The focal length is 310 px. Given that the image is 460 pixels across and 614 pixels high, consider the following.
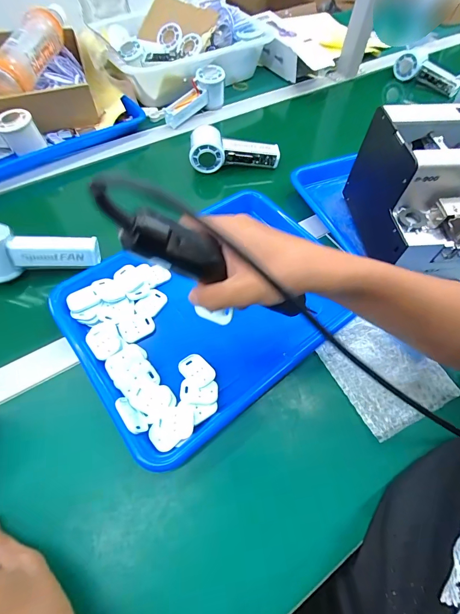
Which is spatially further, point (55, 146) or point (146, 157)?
point (146, 157)

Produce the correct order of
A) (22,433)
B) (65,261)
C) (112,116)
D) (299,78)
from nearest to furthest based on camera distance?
1. (22,433)
2. (65,261)
3. (112,116)
4. (299,78)

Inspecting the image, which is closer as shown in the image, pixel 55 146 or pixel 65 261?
pixel 65 261

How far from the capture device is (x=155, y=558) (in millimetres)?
280

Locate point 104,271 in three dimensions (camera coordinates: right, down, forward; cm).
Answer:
(-15.8, -4.4, 38.6)

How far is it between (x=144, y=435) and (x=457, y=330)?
0.989 ft

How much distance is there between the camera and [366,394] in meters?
0.35

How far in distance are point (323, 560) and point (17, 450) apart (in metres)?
0.31

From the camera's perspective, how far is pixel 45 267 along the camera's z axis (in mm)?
403

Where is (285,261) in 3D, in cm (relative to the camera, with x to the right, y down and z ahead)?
(4.2, -3.5, 23.8)

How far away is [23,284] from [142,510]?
322 mm

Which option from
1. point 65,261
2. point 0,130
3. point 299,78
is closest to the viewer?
point 65,261

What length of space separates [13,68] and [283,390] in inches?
25.28

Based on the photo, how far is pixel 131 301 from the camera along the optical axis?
38.0cm

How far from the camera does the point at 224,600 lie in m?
0.27

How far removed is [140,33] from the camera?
2.333 feet

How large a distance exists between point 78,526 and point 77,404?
11.3cm

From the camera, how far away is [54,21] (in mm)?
541

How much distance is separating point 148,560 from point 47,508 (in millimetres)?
105

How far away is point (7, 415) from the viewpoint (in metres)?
0.33

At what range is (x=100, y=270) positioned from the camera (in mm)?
384

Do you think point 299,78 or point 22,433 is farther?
point 299,78

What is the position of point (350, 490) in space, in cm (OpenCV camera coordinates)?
(11.7, 17.7, 30.7)
